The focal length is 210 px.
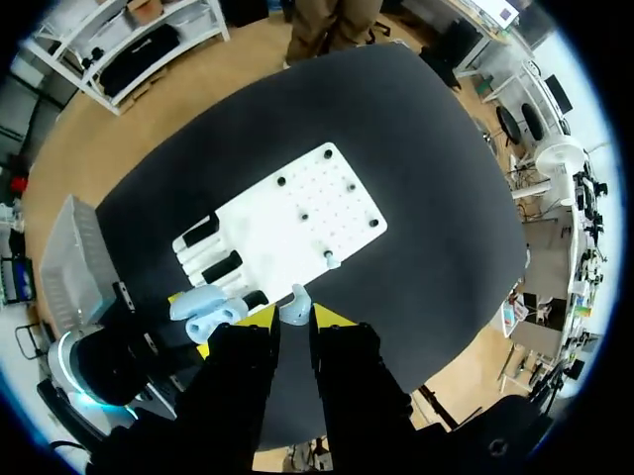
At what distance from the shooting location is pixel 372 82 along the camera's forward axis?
32.1 cm

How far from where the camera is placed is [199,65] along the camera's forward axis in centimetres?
109.6

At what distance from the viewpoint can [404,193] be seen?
12.13 inches

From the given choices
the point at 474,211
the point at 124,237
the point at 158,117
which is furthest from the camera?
the point at 158,117

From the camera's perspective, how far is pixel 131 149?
105.1 centimetres

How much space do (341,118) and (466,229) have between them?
12.05 inches

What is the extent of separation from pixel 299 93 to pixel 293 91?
1.2 centimetres

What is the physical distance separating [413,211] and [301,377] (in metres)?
0.33

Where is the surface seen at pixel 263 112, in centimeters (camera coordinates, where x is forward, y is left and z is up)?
(31.0, 6.9, 20.1)

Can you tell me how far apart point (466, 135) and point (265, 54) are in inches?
58.08

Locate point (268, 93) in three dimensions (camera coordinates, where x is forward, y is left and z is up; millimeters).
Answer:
(313, 62, 246)

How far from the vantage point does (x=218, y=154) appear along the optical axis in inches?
11.93

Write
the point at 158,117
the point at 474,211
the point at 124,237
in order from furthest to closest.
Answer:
the point at 158,117
the point at 474,211
the point at 124,237

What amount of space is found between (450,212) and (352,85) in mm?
296

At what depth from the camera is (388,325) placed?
11.64 inches

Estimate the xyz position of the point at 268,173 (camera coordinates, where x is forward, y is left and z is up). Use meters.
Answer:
(0.303, 0.052, 0.086)

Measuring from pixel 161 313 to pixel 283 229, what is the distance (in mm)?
262

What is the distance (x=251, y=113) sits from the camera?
0.31 metres

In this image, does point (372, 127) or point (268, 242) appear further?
point (372, 127)

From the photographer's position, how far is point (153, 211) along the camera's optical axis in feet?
0.96

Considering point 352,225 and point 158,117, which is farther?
point 158,117

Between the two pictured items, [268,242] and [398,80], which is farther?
[398,80]

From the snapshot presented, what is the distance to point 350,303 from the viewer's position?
0.970ft
